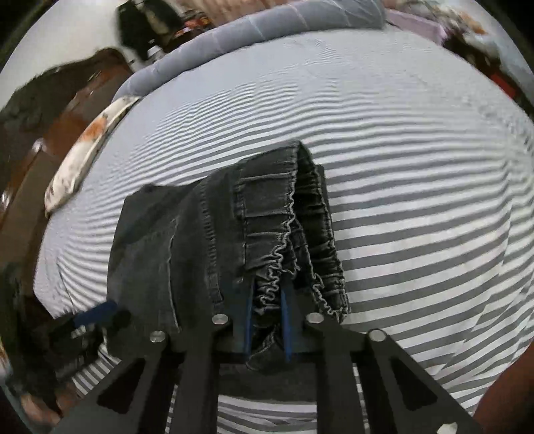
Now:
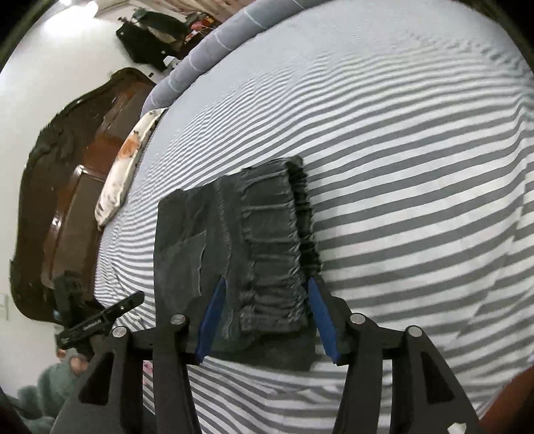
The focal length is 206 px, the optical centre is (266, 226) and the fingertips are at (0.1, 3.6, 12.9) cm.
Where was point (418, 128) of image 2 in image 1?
[427, 165]
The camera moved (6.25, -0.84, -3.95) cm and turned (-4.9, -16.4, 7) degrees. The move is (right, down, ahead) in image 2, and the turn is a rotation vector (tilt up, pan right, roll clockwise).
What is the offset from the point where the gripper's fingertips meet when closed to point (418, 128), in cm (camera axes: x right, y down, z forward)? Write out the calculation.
Same point in image 1: (427, 165)
Lens distortion: too large to triangulate
Estimated depth ~ 15.1 cm
Right of the camera ~ 15.7 cm
Down from the camera ~ -10.2 cm
From the fingertips = (right, down, depth) - fingertips = (15.7, -10.2, 15.1) - (0.1, 3.6, 12.9) = (15.6, -13.8, 2.2) cm
If I closed now, would that point be between the fingertips? no
